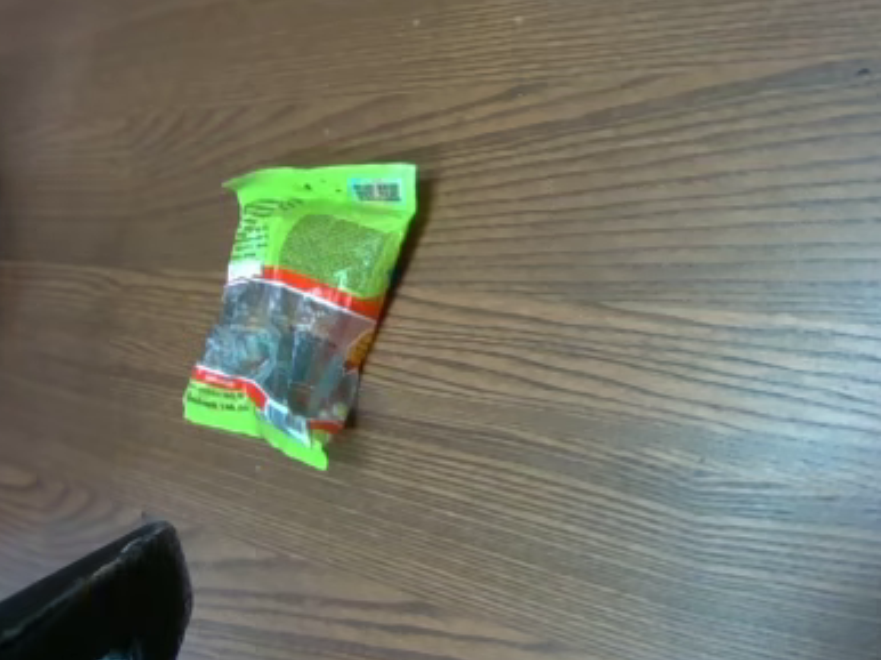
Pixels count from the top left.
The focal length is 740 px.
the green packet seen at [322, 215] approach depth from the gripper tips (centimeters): 33.6
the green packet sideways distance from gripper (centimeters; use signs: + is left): +12.9
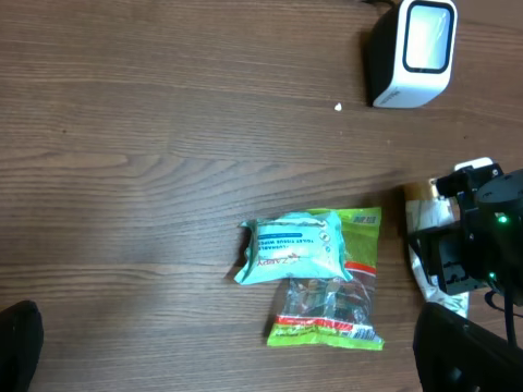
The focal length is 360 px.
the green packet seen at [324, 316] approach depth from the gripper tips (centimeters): 23.4
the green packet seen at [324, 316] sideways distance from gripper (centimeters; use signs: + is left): -11.6
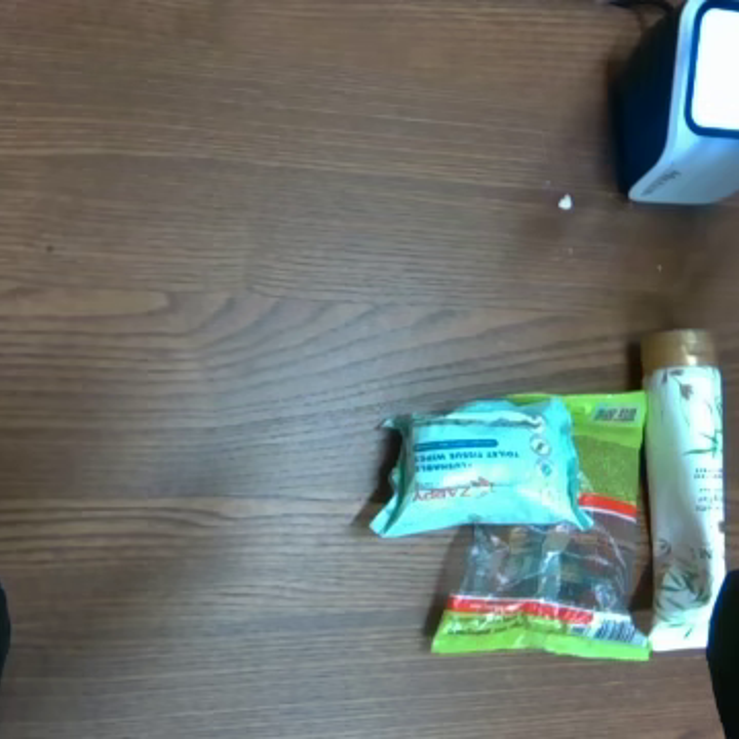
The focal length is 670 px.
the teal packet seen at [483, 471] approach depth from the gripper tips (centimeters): 24.7
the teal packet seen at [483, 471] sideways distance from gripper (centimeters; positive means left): -7.8
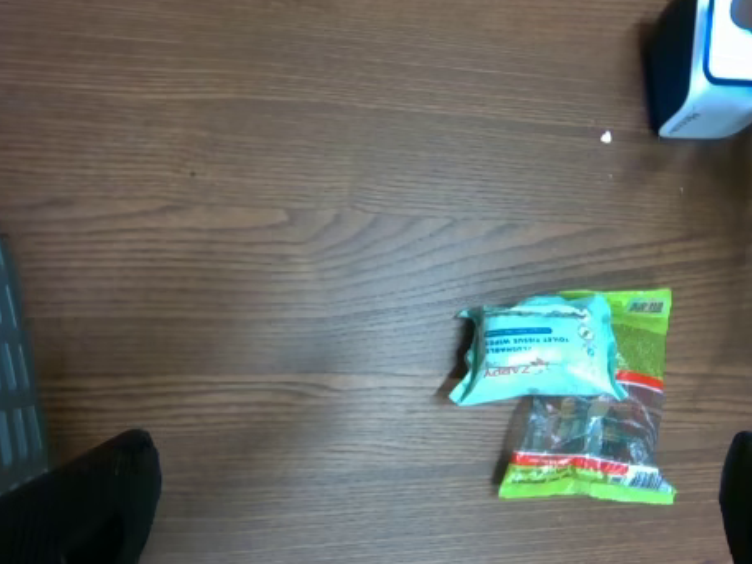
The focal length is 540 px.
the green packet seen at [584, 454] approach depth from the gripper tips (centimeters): 23.4
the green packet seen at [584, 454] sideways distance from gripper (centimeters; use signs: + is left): -11.6
